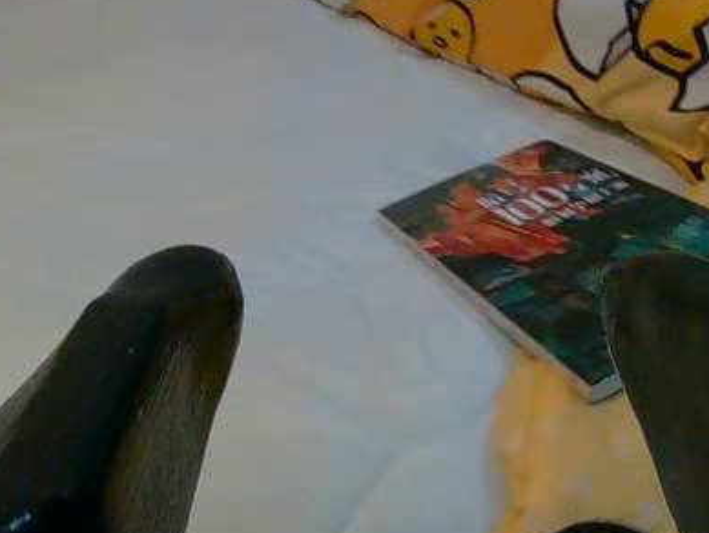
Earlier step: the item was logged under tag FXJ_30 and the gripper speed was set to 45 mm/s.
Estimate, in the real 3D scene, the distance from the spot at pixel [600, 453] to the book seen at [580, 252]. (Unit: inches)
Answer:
~5 inches.
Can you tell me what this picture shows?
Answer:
Two dark gripper fingers reach over a white fabric surface where a dark green and red book lies near orange-yellow fabric with cartoon faces.
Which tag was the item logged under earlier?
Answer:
The item was logged under tag FXJ_30.
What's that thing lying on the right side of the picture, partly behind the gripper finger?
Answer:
It is a book with a dark green and red cover.
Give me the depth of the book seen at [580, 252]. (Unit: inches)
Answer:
~16 inches.
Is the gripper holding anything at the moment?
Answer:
No, nothing is held.
